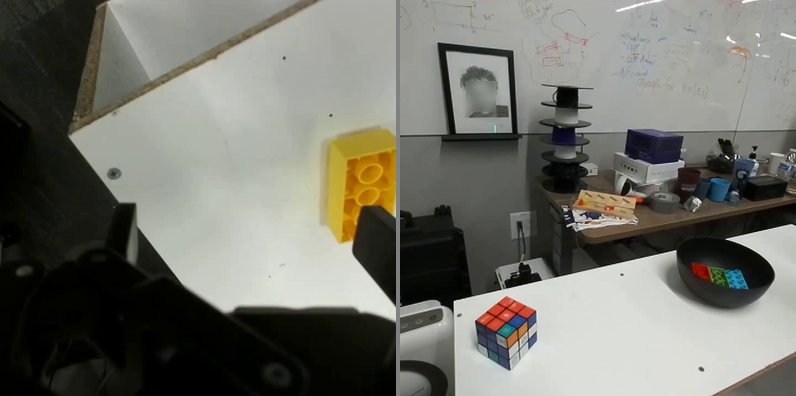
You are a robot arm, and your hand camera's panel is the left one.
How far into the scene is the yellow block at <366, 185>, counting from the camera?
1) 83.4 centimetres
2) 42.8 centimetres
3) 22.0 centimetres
3

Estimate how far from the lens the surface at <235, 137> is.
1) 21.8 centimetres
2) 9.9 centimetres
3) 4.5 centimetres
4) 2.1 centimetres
1

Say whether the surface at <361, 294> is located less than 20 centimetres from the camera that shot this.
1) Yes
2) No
2

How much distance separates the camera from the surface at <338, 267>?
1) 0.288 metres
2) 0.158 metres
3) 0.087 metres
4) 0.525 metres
1

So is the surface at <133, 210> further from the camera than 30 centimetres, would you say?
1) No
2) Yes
1

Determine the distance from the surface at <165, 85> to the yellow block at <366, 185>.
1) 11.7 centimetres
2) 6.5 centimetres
1

